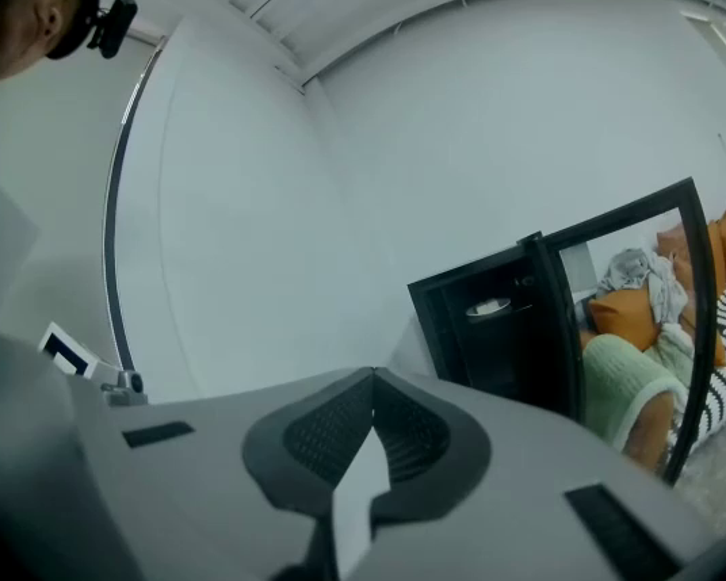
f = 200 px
Farther one, pixel (386, 132) or the dish at (489, 308)? Tell me briefly. Answer: That would be pixel (386, 132).
Farther one, pixel (370, 244) or pixel (501, 251)? Tell me briefly. Answer: That would be pixel (370, 244).
Estimate the camera's range to pixel (350, 114). Tell me briefly. Answer: About 102.4 cm from the camera.
From where this photo was taken, how far away is pixel (321, 84)? Tell me briefly. Answer: Approximately 109.2 cm.
Could you estimate how far pixel (344, 110) is from the camera? Tell me briefly. Answer: It's about 103.8 cm away.
